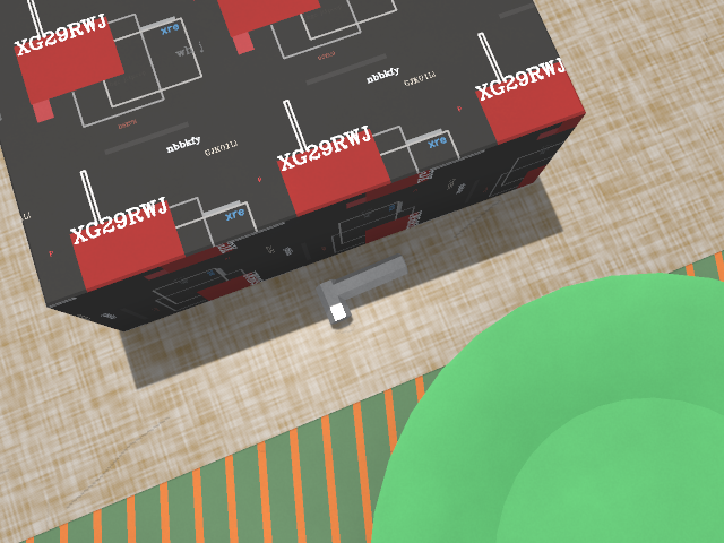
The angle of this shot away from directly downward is 11°.
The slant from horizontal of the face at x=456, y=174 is 90°.
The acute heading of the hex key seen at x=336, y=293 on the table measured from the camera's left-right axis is 23°.
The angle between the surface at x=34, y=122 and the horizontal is 0°.
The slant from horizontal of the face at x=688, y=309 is 14°.
